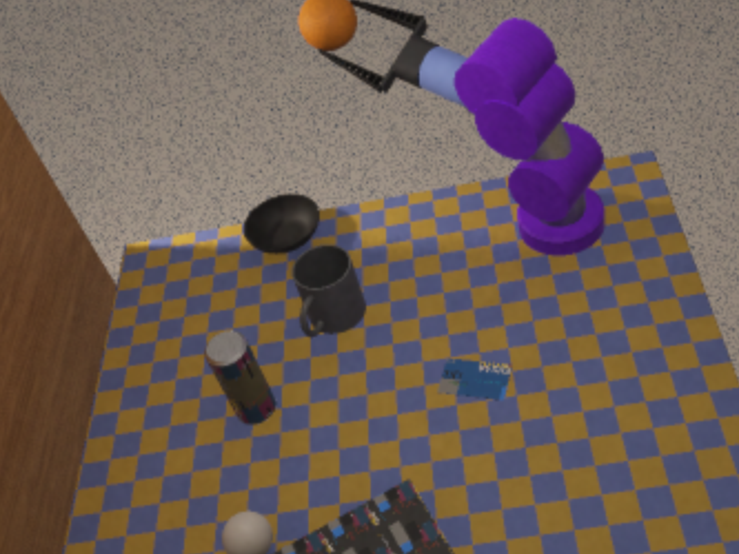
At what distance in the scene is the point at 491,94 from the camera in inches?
47.00

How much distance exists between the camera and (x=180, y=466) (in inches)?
48.94

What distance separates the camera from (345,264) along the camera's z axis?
1334mm

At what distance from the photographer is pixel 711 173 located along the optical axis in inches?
99.39

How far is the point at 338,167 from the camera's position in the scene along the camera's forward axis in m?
2.861

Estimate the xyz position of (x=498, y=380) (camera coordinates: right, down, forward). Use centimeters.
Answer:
(16.2, 12.8, 122.5)

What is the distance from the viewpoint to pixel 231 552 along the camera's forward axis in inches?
43.34

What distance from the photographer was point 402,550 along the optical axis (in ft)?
3.486

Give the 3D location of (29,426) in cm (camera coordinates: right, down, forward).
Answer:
(-43.6, 19.1, 128.1)

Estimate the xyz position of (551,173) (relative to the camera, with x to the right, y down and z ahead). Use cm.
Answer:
(23.3, -13.3, 124.2)

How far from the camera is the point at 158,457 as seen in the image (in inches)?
49.59

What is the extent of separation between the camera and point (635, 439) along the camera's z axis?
112.8 centimetres
